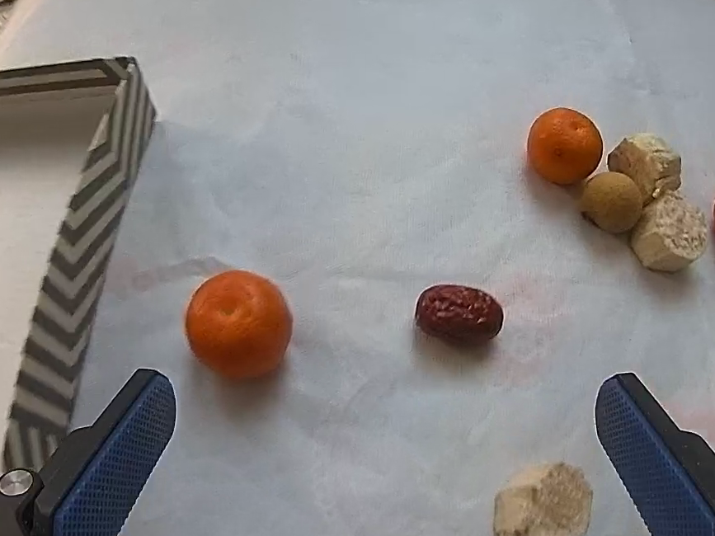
### Where would you grab the orange mandarin near [237, 324], its left or right side, to pull it out toward the nearest side edge of the image?
Left

### Of the orange mandarin near [237, 324] and the red date near [459, 313], how many sit further left in the photo than the red date near [459, 313]: none or one?
One

### Would the empty zigzag-patterned box near [79, 230] mostly fit inside a crop of the image's left half?
Yes

